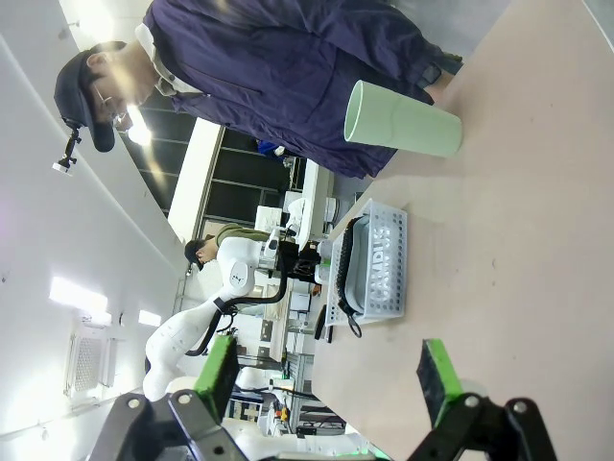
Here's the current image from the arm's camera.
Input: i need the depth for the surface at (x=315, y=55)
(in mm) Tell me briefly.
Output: Around 574 mm.
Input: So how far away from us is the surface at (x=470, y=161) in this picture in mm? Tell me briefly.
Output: Roughly 428 mm.
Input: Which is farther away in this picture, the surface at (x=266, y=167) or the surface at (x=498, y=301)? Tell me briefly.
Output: The farther one is the surface at (x=266, y=167).
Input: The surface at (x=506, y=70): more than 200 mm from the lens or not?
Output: Yes
